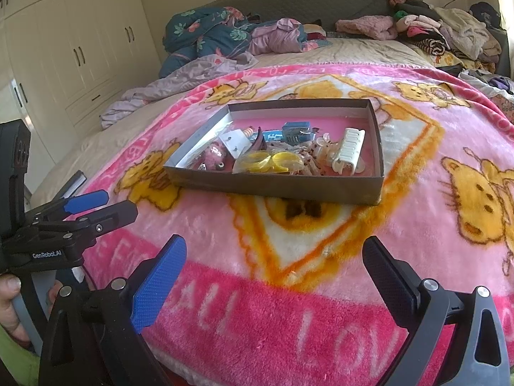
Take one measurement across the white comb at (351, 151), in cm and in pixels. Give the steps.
True span ≈ 2.7 cm
Edges: (338, 148), (360, 154)
Span in pixels = sqrt((360 - 338)^2 + (154 - 148)^2) = 23 px
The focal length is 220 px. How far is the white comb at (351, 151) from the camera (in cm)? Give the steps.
Depth = focal length * true span / span in pixels = 220 * 2.7 / 23 = 25.8 cm
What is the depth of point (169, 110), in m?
0.646
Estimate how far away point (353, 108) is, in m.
0.380
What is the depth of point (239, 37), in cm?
117.6
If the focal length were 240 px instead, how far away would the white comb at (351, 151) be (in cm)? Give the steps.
Depth = focal length * true span / span in pixels = 240 * 2.7 / 23 = 28.2 cm
